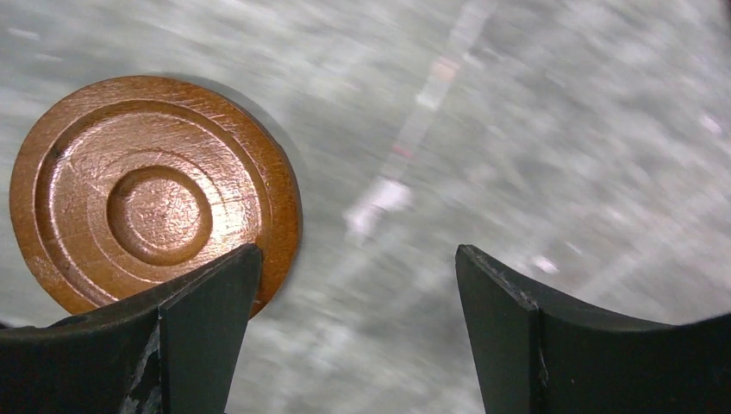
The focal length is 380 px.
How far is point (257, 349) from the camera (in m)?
0.171
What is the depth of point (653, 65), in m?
0.159
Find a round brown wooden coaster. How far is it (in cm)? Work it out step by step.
Position in the image: (153, 183)
Opposite edges: (10, 193), (298, 196)
Size in the image = √((298 - 10)² + (196 - 193)²) = 288 px
True size ≈ 11.1 cm
Distance = focal length × true size / size in the image = 380 × 11.1 / 288 = 14.6 cm
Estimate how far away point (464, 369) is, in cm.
18.0
